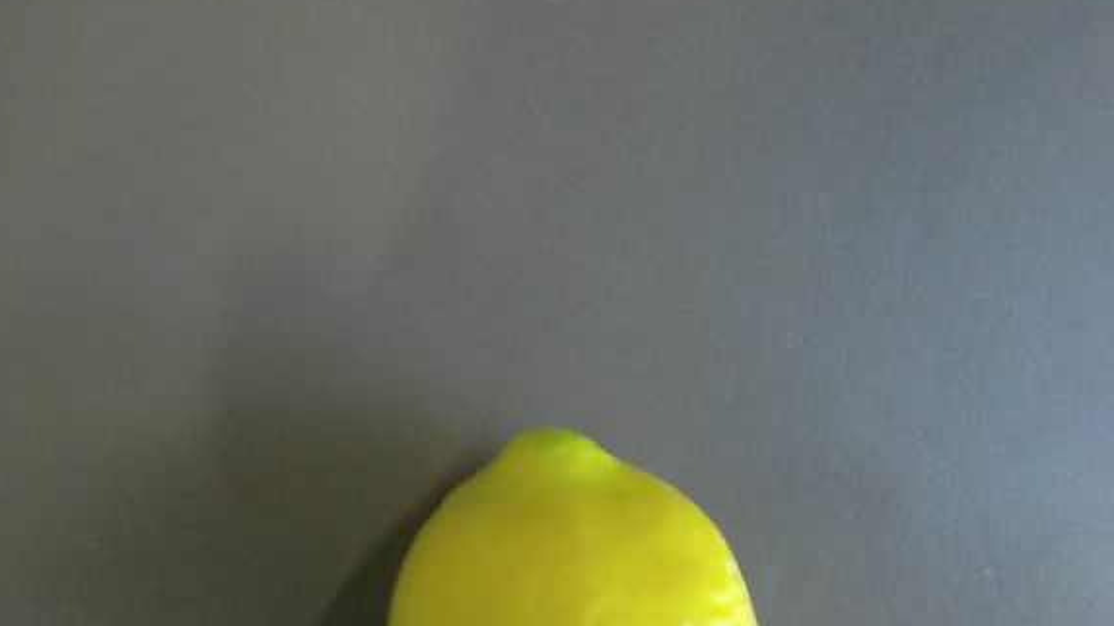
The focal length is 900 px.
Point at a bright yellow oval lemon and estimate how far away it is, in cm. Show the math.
Location: (562, 553)
Opposite edges: (415, 544), (726, 544)
Size in the image = 726 - 415 = 311 px
Real size ≈ 4.9 cm
Depth = focal length × real size / size in the image = 900 × 4.9 / 311 = 14.2 cm
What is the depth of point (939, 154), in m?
0.18
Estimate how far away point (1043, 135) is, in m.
0.18
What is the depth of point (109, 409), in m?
0.17
